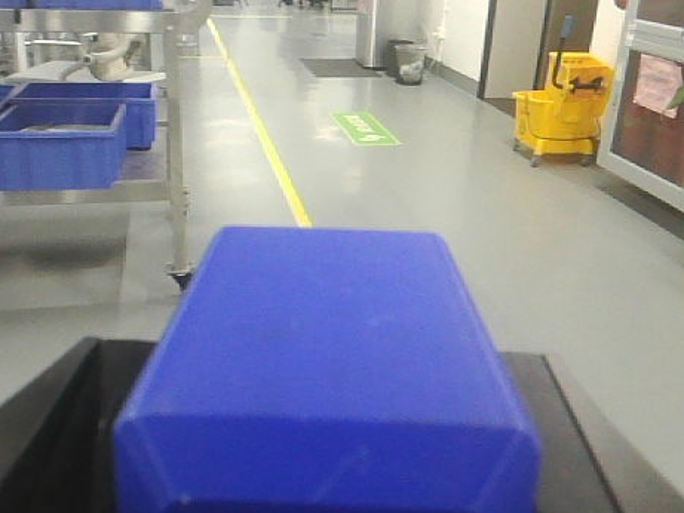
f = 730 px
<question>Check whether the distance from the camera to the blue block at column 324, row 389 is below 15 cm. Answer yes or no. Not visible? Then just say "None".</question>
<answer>yes</answer>
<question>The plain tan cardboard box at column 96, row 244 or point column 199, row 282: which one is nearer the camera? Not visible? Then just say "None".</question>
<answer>None</answer>
